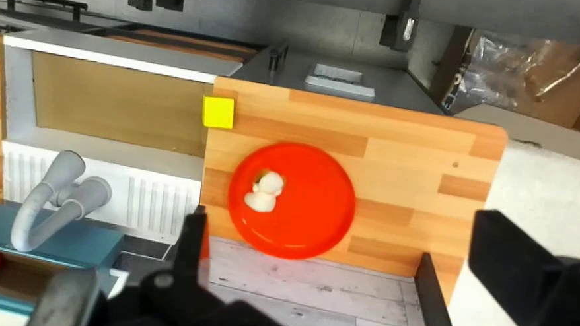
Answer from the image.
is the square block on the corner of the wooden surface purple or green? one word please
yellow
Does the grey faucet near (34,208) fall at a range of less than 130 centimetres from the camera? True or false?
true
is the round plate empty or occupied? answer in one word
occupied
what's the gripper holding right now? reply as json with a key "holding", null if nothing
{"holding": null}
